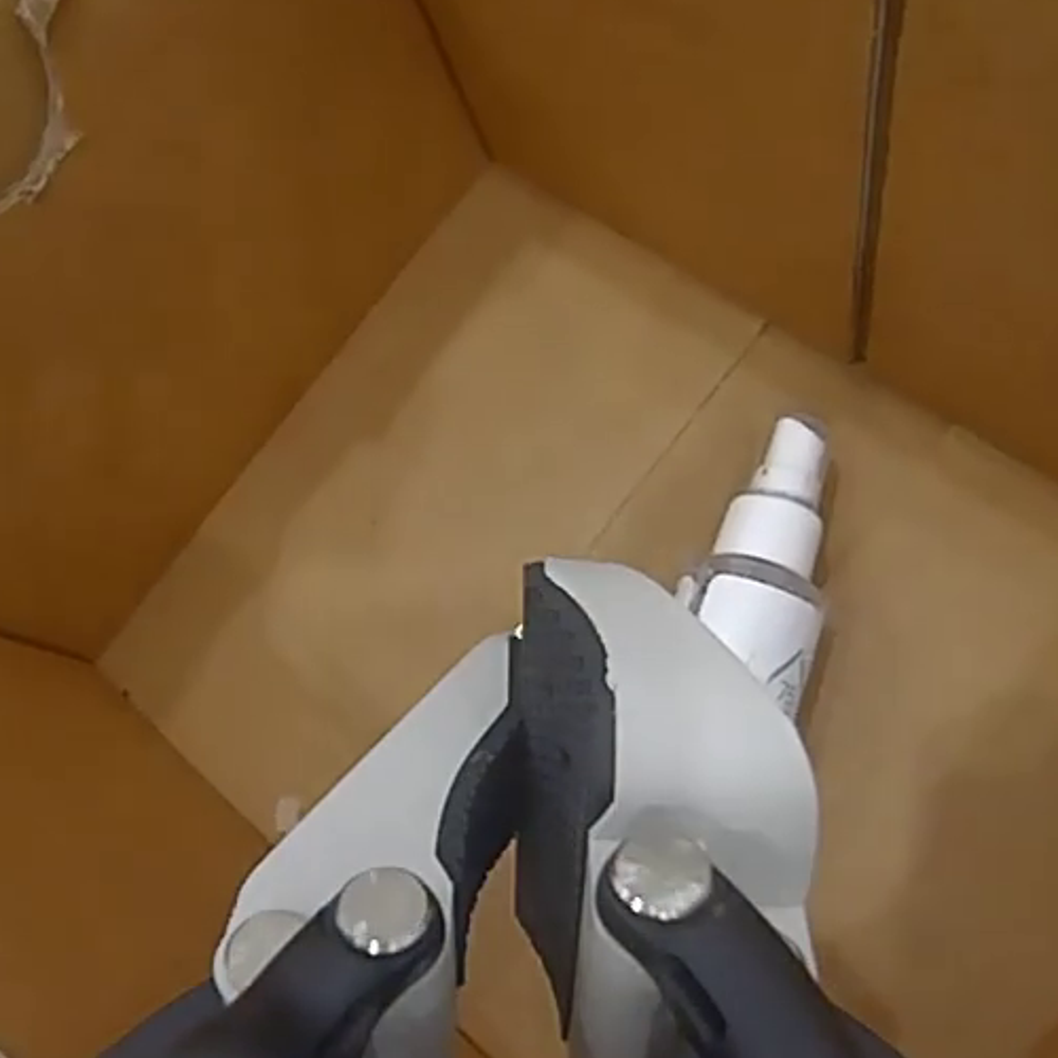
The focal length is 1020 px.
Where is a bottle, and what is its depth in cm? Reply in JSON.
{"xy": [756, 599], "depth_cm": 25.1}
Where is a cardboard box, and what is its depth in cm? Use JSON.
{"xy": [79, 166], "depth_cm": 22.8}
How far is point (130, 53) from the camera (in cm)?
22.1
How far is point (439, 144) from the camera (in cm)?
31.6
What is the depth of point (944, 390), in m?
0.267
